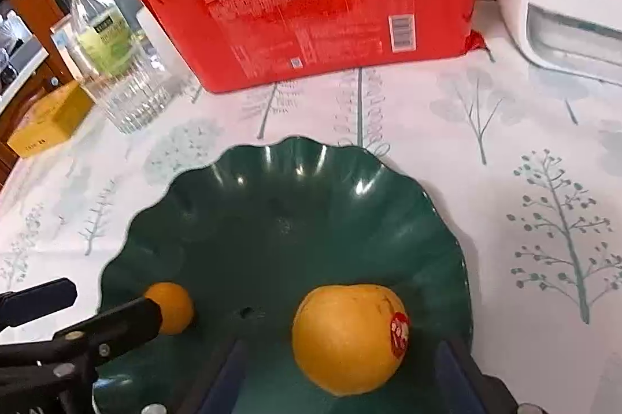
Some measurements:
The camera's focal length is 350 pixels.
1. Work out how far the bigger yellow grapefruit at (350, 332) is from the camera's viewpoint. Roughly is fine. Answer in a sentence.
From where the picture was taken, the bigger yellow grapefruit at (350, 332) is about 14 cm away.
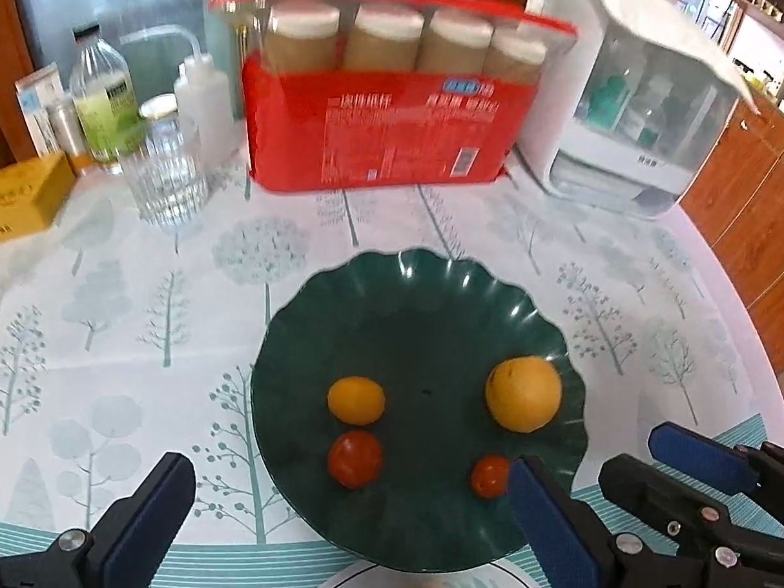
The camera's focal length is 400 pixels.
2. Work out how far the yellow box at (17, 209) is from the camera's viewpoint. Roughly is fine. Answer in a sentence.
From where the picture was taken, the yellow box at (17, 209) is about 31 cm away.
